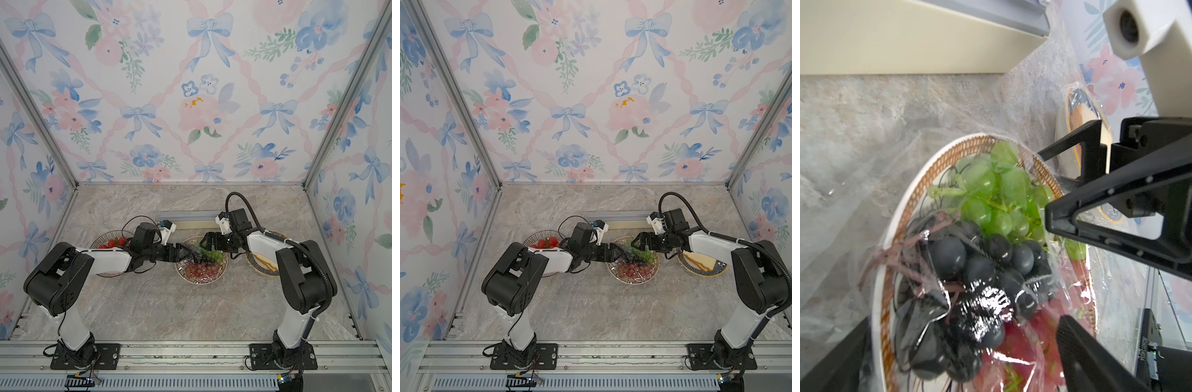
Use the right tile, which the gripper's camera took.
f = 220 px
offset from gripper axis to the plate at pixel (899,217)	Left 30 mm and up 39 mm
gripper advance needed to reach the plate at pixel (899,217)	18 mm
